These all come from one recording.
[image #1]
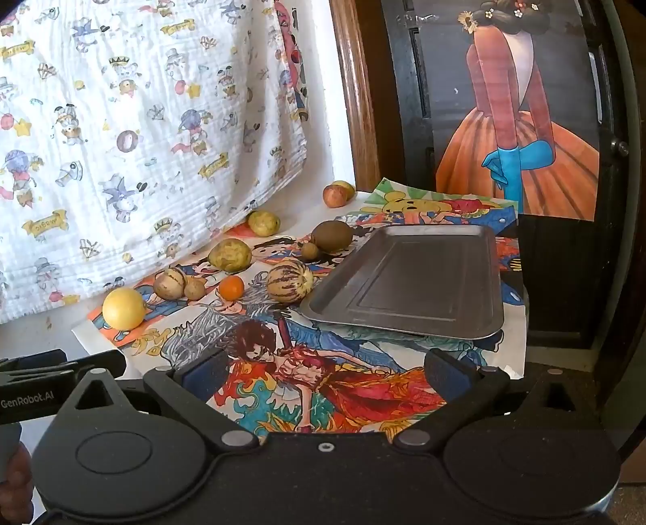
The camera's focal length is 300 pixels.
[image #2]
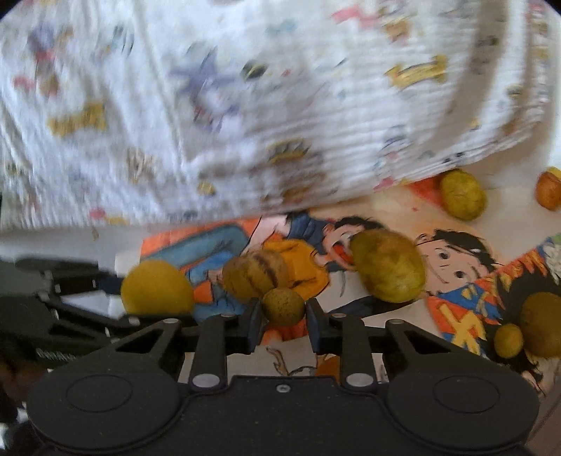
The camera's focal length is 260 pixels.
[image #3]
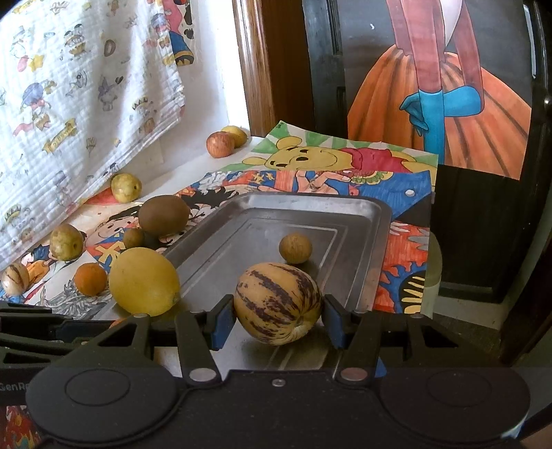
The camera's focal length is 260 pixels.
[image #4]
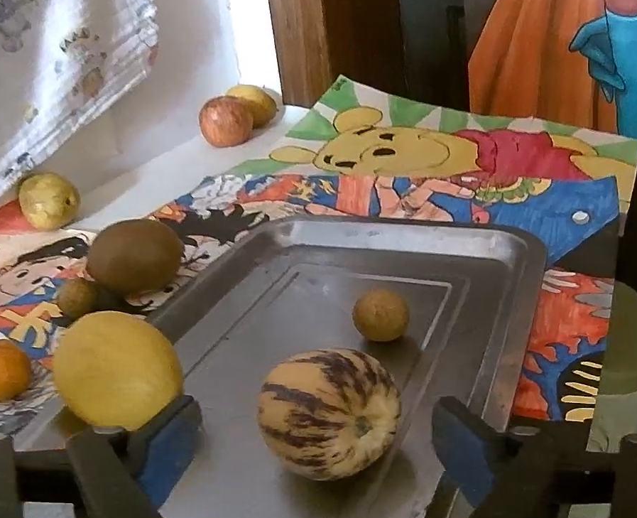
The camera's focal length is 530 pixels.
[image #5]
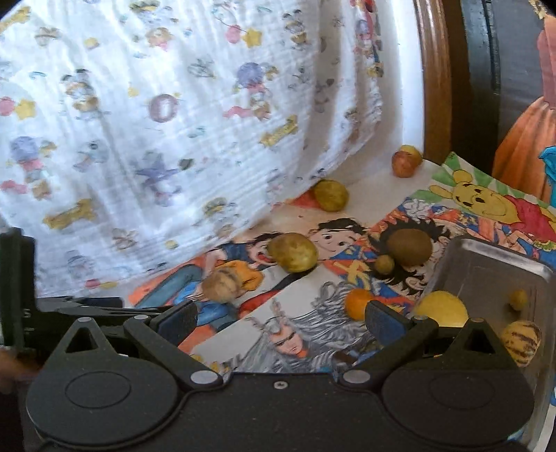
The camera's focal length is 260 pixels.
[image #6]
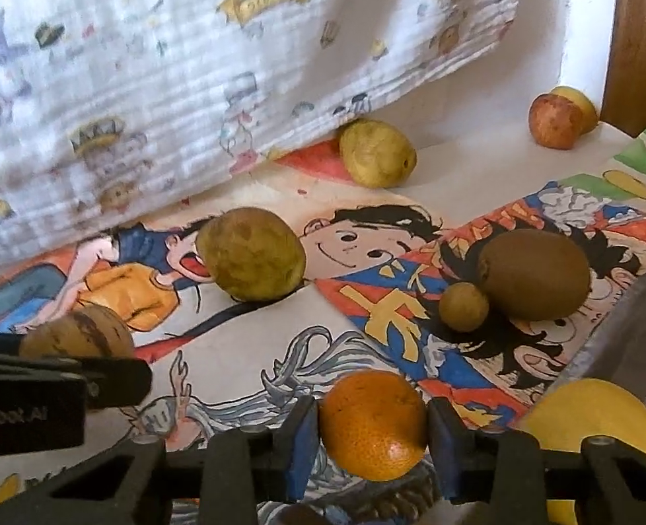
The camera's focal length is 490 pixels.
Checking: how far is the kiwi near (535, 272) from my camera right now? 24.3 centimetres.
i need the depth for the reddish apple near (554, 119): 46.7 centimetres.
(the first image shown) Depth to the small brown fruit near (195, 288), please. 38.8 centimetres.
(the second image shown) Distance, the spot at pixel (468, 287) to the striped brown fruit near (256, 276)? 18.9 centimetres.
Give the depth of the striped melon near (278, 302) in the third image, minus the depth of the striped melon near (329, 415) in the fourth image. -5.6 centimetres.
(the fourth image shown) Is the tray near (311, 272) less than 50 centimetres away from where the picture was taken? Yes.
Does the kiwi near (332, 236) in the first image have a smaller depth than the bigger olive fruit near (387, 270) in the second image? No.
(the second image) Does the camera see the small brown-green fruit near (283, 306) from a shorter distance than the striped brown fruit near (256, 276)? Yes.
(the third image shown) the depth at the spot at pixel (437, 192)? 69.8 centimetres.
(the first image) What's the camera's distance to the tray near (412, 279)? 36.4 centimetres.
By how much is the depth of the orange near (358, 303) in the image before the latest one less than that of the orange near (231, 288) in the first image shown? 9.7 centimetres.
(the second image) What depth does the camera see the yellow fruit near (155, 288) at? 16.8 centimetres.
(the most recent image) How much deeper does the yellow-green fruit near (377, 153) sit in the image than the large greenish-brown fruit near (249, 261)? 12.6 centimetres.
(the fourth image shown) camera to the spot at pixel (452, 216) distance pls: 35.3 centimetres.
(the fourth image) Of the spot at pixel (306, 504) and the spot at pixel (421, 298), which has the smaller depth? The spot at pixel (306, 504).
